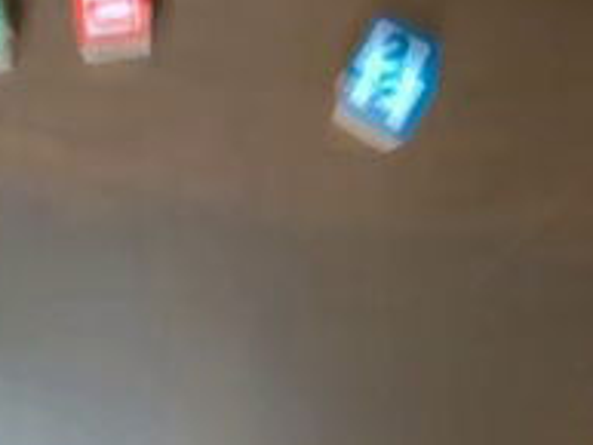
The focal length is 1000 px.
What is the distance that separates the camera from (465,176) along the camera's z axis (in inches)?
17.71

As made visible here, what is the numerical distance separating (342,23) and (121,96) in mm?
102

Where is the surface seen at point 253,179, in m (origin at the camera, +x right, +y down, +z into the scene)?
(-0.020, -0.019, 0.439)

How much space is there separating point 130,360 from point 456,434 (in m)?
0.136

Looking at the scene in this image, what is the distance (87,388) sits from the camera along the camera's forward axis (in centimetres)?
42.6

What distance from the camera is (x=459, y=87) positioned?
1.482 ft

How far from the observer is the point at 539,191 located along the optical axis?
453 millimetres

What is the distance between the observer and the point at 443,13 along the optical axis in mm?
453

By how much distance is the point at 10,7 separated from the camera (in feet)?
1.411

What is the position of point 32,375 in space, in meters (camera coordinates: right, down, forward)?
(-0.113, 0.067, 0.423)

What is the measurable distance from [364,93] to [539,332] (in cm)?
12.4

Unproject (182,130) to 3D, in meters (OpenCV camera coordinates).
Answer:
(-0.050, -0.040, 0.437)

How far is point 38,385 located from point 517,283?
20.5 cm

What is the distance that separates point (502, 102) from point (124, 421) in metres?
0.211

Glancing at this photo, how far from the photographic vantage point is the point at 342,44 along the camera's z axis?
0.447m

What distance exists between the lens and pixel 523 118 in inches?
17.88

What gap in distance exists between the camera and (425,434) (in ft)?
1.450

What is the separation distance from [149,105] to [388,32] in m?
0.106
